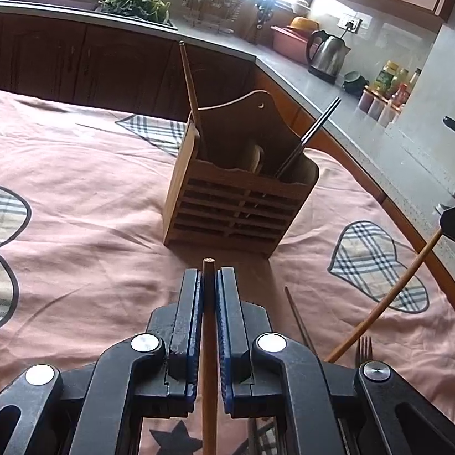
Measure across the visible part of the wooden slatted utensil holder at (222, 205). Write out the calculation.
Actual size: about 18.8 cm
Edges: (226, 248), (266, 92)
Size in pixels = sqrt((266 - 226)^2 + (248 - 92)^2) = 161 px
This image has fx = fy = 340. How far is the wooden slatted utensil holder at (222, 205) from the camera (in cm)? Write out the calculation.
Distance = focal length * actual size / size in pixels = 340 * 18.8 / 161 = 39.7 cm
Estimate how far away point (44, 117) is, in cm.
52.4
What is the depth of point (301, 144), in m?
0.400
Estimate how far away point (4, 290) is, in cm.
26.0
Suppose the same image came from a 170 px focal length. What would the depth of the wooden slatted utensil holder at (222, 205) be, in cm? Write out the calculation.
Distance = focal length * actual size / size in pixels = 170 * 18.8 / 161 = 19.9 cm
